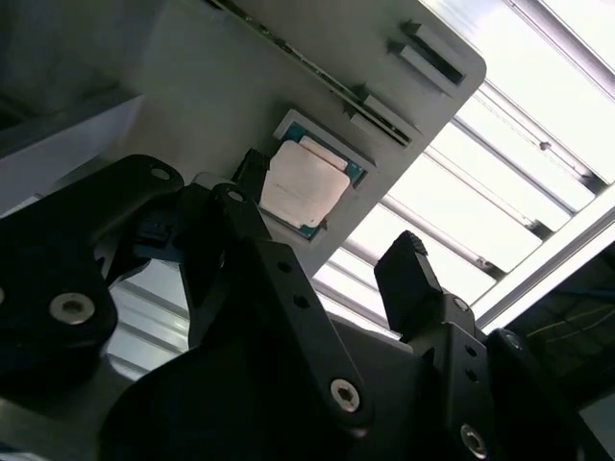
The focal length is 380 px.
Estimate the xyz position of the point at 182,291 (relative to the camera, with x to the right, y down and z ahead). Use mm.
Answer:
(-89, 46, 274)

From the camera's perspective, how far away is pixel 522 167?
224mm

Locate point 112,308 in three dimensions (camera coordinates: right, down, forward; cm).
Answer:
(-3.3, 1.4, 6.4)

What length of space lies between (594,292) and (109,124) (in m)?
1.440

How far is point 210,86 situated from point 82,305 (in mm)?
162

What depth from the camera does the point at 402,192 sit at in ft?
0.760

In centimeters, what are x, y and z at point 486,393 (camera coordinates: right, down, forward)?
(4.0, 3.6, 8.3)

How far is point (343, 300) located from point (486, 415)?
19.9 centimetres

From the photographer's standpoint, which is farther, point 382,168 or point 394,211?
point 394,211

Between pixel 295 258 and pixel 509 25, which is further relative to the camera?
pixel 509 25

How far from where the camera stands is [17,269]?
0.062 meters

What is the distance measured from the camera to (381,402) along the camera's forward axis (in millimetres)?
74

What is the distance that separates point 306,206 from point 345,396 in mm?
156

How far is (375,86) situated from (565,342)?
1.534 m

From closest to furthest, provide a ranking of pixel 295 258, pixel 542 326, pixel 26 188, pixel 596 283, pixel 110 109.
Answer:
1. pixel 295 258
2. pixel 26 188
3. pixel 110 109
4. pixel 596 283
5. pixel 542 326

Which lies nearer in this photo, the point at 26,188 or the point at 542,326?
the point at 26,188

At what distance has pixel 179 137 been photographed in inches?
8.34

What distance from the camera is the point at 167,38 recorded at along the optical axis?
0.616ft

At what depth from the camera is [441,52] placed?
16.7 centimetres

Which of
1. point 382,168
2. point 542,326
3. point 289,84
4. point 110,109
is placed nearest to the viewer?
point 110,109

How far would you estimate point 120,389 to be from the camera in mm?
62

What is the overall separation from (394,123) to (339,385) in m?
0.145

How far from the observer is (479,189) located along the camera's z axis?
23.1cm
